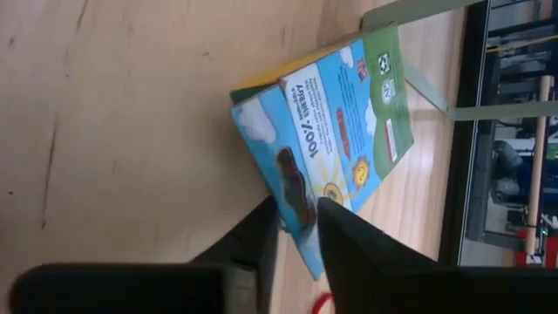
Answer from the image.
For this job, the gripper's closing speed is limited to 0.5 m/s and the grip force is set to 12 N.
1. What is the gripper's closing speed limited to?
The gripper's closing speed is limited to 0.5 m/s.
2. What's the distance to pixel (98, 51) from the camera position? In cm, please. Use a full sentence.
Pixel (98, 51) sits 7.8 centimeters from the camera.
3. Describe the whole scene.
A dark gripper reaches in from the bottom of the view towards a blue and green printed packet on a light wooden surface. Pale strips lie near the packet, and a bit of something red shows near the bottom. Beyond the edge of the surface on the right is a darker, cluttered area.
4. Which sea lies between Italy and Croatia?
The Adriatic Sea lies between Italy and Croatia.
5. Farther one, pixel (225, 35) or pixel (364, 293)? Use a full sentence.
From the camera's viewpoint, the farther of pixel (225, 35) and pixel (364, 293) is pixel (225, 35).
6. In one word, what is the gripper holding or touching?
Packet
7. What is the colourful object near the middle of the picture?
A blue and green printed packet
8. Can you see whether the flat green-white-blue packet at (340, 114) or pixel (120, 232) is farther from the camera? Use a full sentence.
Given the flat green-white-blue packet at (340, 114) and pixel (120, 232), the farther one from the lens is the flat green-white-blue packet at (340, 114).
